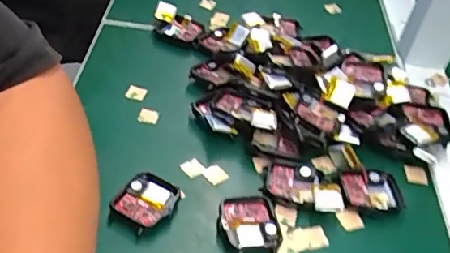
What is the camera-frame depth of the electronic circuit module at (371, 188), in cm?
37.8
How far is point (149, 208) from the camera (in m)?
0.356
